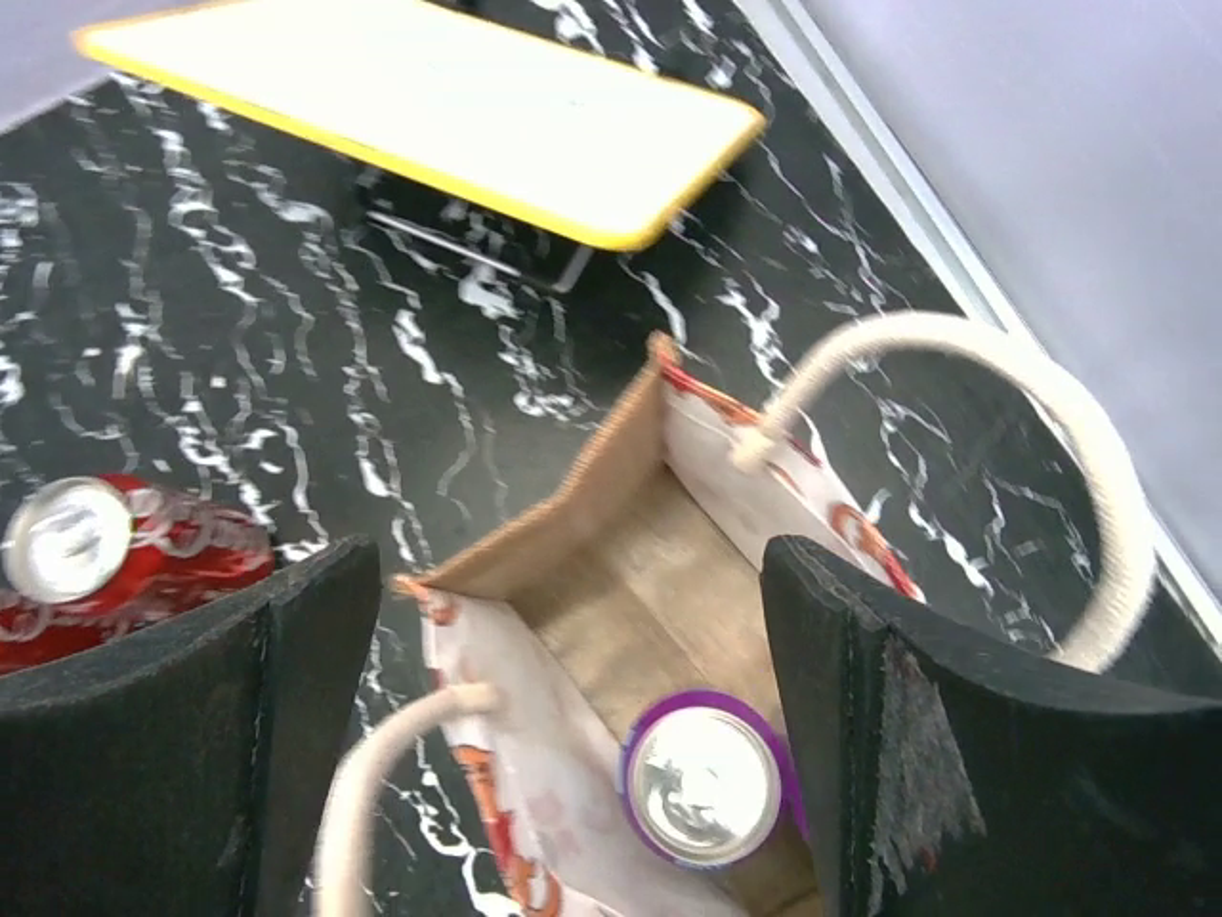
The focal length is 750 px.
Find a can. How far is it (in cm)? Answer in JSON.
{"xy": [707, 774], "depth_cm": 26.9}
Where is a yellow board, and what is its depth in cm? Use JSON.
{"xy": [554, 134], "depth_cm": 35.6}
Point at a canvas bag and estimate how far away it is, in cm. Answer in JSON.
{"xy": [613, 600], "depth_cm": 40.0}
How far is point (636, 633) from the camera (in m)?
0.395
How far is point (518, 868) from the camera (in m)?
0.249
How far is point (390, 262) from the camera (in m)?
0.466
